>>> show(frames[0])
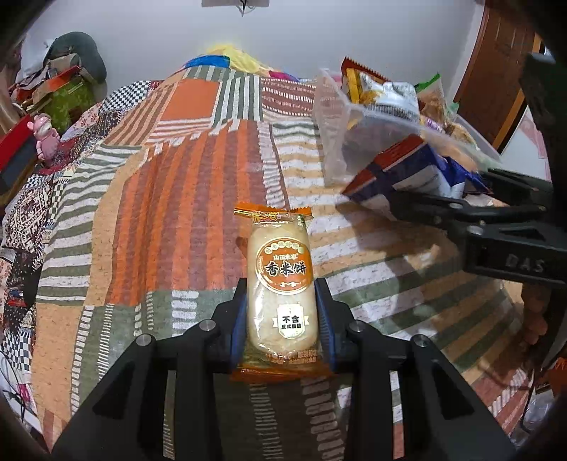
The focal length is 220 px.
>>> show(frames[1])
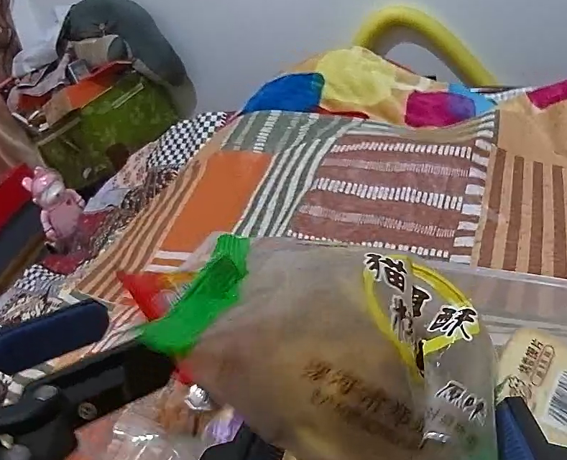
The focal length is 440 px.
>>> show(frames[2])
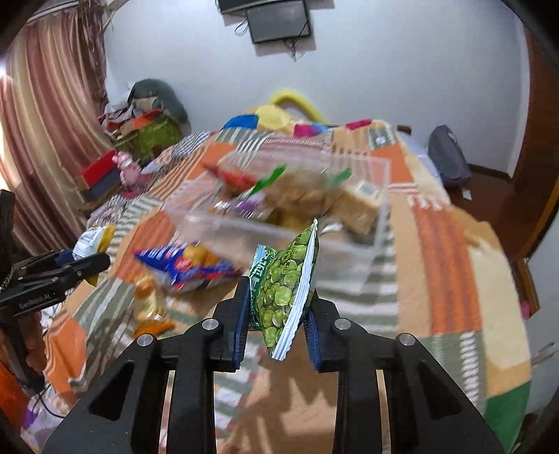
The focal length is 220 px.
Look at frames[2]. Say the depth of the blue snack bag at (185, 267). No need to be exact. 19 cm.
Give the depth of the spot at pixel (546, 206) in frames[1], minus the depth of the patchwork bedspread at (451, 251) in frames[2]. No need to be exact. 22 cm.
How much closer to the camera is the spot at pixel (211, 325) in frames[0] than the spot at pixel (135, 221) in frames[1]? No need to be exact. 60 cm.
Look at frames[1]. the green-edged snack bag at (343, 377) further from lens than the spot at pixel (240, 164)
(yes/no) No.
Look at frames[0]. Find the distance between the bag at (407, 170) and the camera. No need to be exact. 10 cm.
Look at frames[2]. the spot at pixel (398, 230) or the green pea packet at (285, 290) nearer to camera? The green pea packet at (285, 290).
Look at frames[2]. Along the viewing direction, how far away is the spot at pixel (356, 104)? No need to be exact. 122 cm.
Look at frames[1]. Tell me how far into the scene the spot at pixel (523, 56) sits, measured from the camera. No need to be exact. 119 cm.
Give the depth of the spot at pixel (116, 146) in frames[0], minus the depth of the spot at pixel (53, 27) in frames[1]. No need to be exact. -128 cm.
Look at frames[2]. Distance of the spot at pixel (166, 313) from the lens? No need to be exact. 22 cm.
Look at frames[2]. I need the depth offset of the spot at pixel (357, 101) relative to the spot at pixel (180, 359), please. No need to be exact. 115 cm.
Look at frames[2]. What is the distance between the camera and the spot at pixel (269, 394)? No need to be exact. 14 cm.
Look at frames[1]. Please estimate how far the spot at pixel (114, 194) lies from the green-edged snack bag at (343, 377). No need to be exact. 118 cm.
